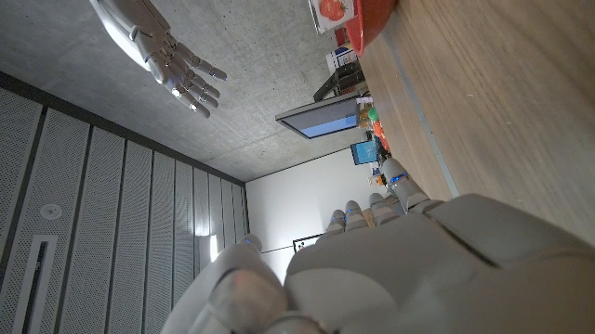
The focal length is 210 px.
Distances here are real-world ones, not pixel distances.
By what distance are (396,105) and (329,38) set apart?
97.5 cm

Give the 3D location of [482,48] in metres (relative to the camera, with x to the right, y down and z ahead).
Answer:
(0.127, -0.081, 0.141)

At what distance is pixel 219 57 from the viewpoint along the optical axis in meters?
1.133

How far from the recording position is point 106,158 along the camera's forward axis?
1317mm

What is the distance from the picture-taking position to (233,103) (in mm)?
1460

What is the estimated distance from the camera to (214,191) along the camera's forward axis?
2173 mm

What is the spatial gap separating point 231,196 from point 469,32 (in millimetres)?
2478

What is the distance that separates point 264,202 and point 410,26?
2471 millimetres

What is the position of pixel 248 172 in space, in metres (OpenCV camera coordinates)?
(-0.613, -0.059, 2.533)

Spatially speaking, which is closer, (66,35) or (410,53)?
(410,53)

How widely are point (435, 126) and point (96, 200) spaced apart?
1.668 m

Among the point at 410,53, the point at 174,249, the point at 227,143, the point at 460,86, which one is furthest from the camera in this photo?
the point at 227,143

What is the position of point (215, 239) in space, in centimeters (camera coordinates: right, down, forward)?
(-75.1, 51.9, 185.8)

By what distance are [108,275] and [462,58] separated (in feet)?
5.505

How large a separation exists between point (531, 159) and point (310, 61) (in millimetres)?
1309

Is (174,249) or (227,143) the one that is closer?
(174,249)

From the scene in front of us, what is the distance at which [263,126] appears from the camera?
1765 mm

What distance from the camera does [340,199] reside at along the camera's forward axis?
2296 mm

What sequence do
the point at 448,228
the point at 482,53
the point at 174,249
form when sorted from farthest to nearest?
the point at 174,249 > the point at 482,53 > the point at 448,228

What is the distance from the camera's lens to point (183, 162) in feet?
6.209

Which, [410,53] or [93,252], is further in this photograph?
[93,252]

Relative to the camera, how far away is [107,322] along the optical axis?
3.628 feet

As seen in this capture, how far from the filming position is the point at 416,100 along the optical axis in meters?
0.280
